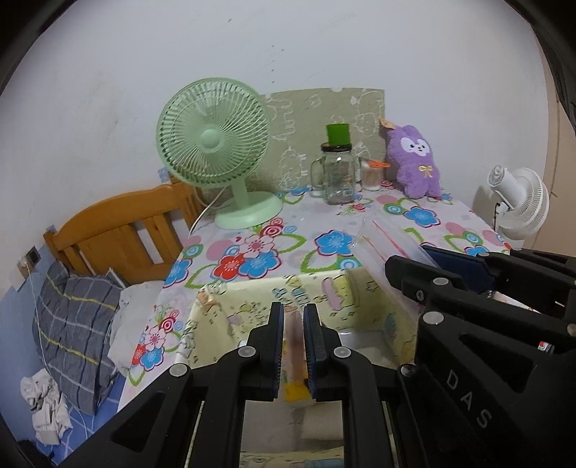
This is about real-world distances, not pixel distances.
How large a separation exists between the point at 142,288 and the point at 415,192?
2.412 feet

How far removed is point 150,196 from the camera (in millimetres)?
552

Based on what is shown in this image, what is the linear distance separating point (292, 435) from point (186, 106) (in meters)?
0.46

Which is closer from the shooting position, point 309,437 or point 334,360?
point 334,360

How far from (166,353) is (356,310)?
243 millimetres

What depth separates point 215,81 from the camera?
0.27 meters

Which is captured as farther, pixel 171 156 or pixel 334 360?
pixel 171 156

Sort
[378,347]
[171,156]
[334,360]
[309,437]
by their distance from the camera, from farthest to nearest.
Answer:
[171,156]
[378,347]
[309,437]
[334,360]

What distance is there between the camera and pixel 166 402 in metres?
0.05

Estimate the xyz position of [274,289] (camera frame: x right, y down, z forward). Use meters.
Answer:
(-0.014, 0.033, 0.190)

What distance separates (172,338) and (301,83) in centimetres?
60.5

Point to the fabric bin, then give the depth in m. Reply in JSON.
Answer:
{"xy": [248, 306], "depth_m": 0.199}

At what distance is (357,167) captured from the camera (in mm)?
575

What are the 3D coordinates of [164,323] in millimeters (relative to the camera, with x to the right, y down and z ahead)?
(-188, 107, 280)

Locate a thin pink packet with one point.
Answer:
(293, 338)

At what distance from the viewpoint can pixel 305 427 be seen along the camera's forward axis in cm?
14.5

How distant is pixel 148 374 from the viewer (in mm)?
210

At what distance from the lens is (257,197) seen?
0.55 metres

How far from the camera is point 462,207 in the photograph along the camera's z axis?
0.43 metres
